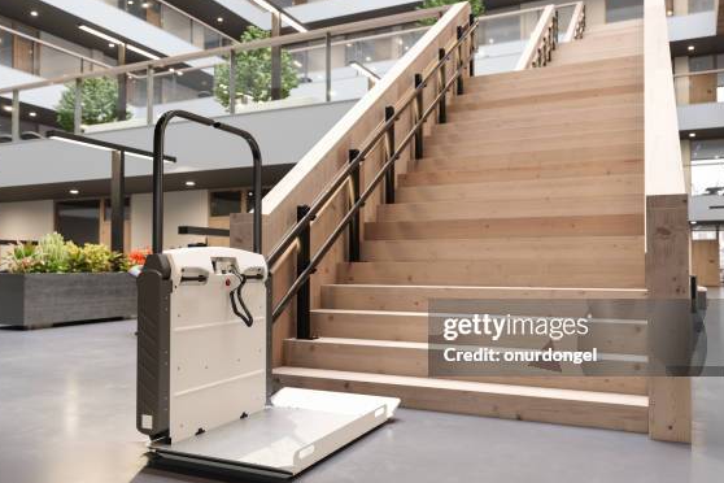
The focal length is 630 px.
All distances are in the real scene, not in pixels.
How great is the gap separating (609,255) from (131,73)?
9.22 meters

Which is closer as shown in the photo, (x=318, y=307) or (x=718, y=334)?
(x=318, y=307)

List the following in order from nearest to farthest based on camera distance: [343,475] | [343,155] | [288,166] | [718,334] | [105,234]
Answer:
[343,475] < [343,155] < [718,334] < [288,166] < [105,234]

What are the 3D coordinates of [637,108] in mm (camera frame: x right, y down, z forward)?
(2267, -1093, 5224)

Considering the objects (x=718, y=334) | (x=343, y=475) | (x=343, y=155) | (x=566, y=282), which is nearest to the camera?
(x=343, y=475)

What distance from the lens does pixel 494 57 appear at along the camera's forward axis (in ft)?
38.4

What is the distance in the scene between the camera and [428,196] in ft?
16.0

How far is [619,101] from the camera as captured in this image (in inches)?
215

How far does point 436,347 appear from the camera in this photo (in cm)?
329

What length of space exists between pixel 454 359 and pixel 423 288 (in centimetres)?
60

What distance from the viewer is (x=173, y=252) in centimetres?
227

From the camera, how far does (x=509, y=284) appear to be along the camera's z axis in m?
3.79

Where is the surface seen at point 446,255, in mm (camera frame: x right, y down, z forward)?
(558, 90, 4148)

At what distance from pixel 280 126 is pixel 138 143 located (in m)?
2.95

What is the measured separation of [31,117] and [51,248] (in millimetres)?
10867

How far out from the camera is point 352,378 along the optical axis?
3268 mm

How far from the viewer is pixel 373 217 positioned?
4789 mm

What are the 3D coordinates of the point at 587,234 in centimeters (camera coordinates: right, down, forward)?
(142, -4, 400)

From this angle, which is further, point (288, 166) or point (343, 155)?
point (288, 166)

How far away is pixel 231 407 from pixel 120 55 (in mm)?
17987

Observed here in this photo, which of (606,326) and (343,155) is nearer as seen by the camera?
(606,326)

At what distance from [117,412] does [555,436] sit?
81.6 inches

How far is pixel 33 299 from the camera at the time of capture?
6.88m
